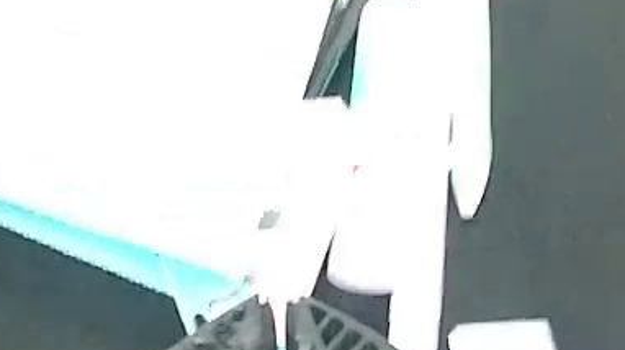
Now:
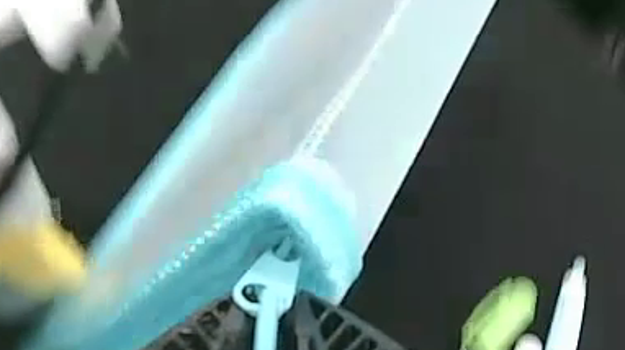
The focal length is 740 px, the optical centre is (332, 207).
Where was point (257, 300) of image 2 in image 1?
moved
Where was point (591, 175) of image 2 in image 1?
out of view
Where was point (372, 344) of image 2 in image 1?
on the gripper
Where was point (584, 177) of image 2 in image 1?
out of view
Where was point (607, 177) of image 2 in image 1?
out of view
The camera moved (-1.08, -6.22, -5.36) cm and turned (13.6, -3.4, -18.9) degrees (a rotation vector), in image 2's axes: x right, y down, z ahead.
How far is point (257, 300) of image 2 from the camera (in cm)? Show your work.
In image 1: it moved, so can't triangulate
Depth ≈ 12.8 cm
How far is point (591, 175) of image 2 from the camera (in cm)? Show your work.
In image 1: out of view, so can't triangulate
Depth ≈ 37.5 cm
